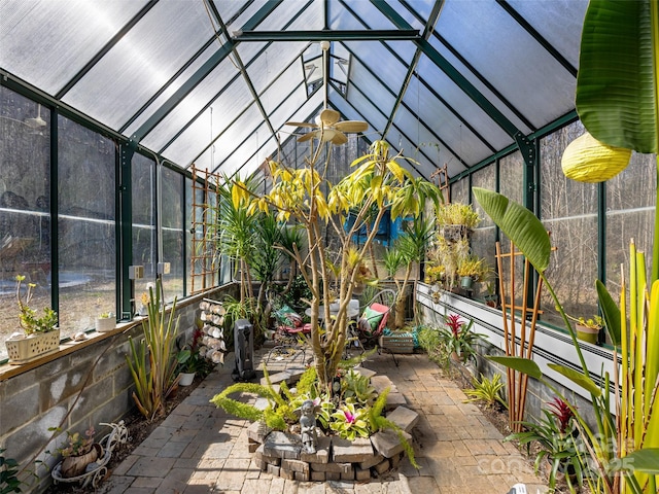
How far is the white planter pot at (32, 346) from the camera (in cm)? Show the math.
Endpoints: (6, 351), (60, 341)
Real size ≈ 32.2 cm
Apparent size = √((60 − 6)² + (351 − 341)²) = 55 px
Focal length ≈ 360 px
Depth = focal length × real size ÷ apparent size = 360 × 32.2 ÷ 55 = 210.8 cm
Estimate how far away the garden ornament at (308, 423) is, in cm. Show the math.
Endpoints: (306, 399), (310, 453)
Real size ≈ 37.0 cm
Apparent size = √((310 − 306)² + (453 − 399)²) = 54 px
Depth = focal length × real size ÷ apparent size = 360 × 37.0 ÷ 54 = 246.7 cm
